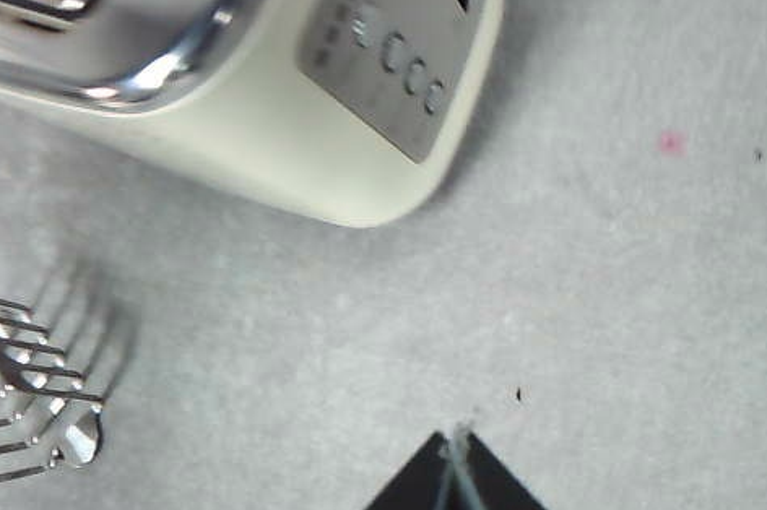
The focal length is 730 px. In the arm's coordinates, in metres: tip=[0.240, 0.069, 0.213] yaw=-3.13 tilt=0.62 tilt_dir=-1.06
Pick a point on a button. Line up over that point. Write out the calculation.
Button: pixel (415, 78)
Spot straight below the gripper: (609, 437)
Error right in the image ≈ -0.061 m
Error up in the image ≈ 0.137 m
Image right, in the arm's axes = (cos(yaw), sin(yaw)) = (cos(-3.13), sin(-3.13)) = (-1.000, -0.012)
Image up, in the arm's axes = (-sin(yaw), cos(yaw)) = (0.012, -1.000)
Move = error right × image right + error up × image up = -0.061 × (-1.000, -0.012) + 0.137 × (0.012, -1.000) = (0.063, -0.136) m
Goal = tip + move = (0.240, 0.069) + (0.063, -0.136) = (0.303, -0.067) m
Length of the move = √(0.063² + (-0.136)²) = 0.150 m
Lined up already (within 0.02 m)? 0.150 ≥ 0.02, so no
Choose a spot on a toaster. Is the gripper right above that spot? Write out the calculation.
Toaster: pixel (293, 62)
Spot straight below the gripper: (609, 437)
Error right in the image ≈ -0.073 m
Error up in the image ≈ 0.112 m
Image right, in the arm's axes = (cos(yaw), sin(yaw)) = (cos(-3.13), sin(-3.13)) = (-1.000, -0.012)
Image up, in the arm's axes = (-sin(yaw), cos(yaw)) = (0.012, -1.000)
Move = error right × image right + error up × image up = -0.073 × (-1.000, -0.012) + 0.112 × (0.012, -1.000) = (0.074, -0.111) m
Goal = tip + move = (0.240, 0.069) + (0.074, -0.111) = (0.314, -0.042) m
Length of the move = √(0.074² + (-0.111)²) = 0.133 m
Lined up (within 0.02 m)? 0.133 ≥ 0.02, so no
